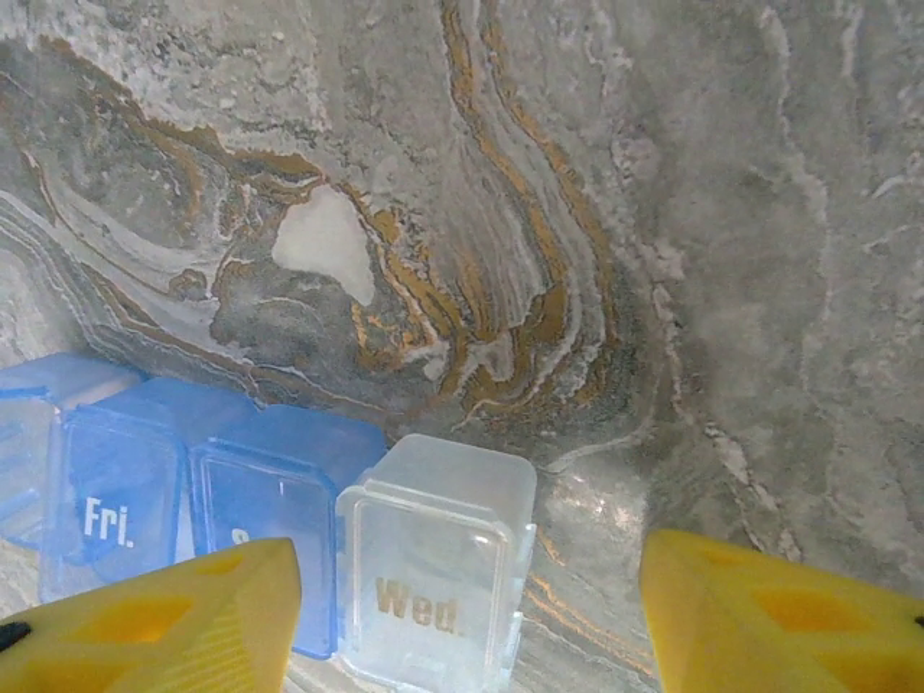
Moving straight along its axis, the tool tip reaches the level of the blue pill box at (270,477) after 6 mm.
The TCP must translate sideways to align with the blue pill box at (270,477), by 33 mm to the left.
